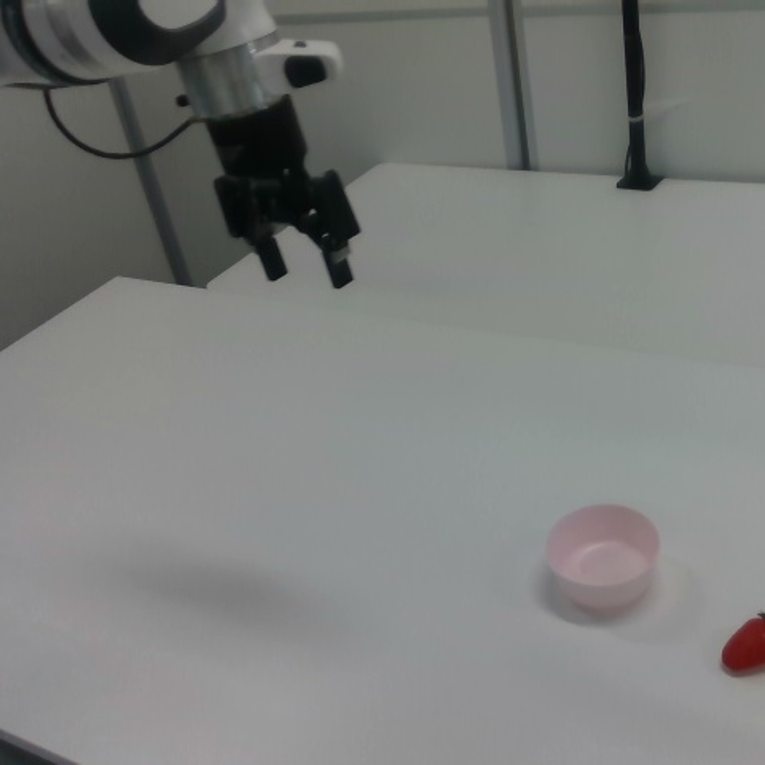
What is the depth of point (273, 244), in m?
0.92
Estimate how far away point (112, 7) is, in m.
0.66
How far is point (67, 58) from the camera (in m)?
0.70
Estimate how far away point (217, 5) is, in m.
0.72
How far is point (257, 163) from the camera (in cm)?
81.2
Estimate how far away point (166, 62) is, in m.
0.71
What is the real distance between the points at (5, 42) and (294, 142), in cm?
22.4
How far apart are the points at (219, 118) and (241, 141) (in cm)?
2.7
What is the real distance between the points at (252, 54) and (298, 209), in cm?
13.4
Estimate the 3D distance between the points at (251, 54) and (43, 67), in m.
0.15
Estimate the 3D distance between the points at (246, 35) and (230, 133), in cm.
7.9
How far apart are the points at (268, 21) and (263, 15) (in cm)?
0.7
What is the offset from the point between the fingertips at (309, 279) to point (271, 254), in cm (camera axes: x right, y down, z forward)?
-3.9, -2.6, 1.5
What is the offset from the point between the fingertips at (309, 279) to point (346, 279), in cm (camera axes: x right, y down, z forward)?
4.0, 0.4, -3.7
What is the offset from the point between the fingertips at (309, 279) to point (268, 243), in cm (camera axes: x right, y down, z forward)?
-4.1, -3.6, 1.1
